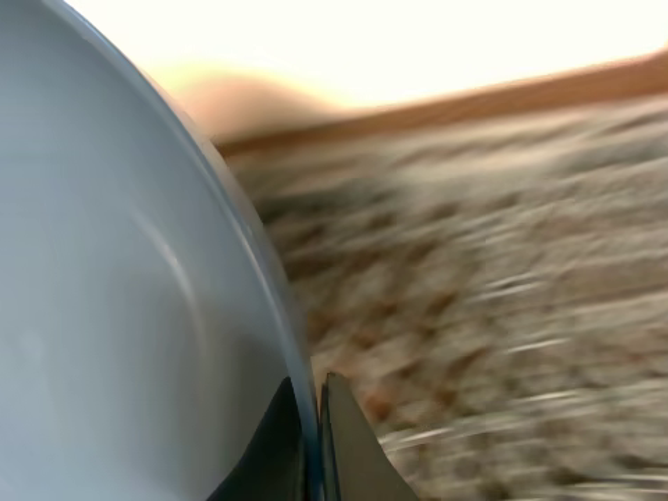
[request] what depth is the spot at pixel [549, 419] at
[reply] approx. 13.8 in
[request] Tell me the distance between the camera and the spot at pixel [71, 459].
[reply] approx. 5.4 in
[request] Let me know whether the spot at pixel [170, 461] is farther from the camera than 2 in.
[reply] yes
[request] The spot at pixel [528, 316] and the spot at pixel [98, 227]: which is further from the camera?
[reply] the spot at pixel [528, 316]
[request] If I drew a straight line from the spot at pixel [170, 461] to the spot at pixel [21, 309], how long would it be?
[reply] approx. 2.6 in
